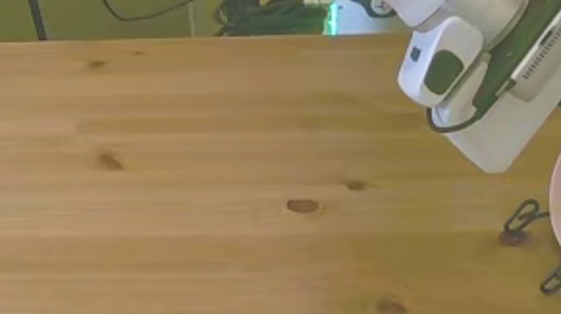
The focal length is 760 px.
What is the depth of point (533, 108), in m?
0.571
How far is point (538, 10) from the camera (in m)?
0.558
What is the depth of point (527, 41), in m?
0.565
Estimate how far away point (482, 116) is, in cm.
57.3
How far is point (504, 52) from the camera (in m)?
0.556
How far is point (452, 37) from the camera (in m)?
0.540
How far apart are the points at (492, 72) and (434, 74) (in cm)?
4.9
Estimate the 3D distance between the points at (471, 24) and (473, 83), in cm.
4.7
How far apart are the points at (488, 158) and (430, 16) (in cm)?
12.0
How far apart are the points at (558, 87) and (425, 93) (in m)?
0.104
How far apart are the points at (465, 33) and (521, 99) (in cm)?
7.5
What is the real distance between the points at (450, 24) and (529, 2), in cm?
6.4
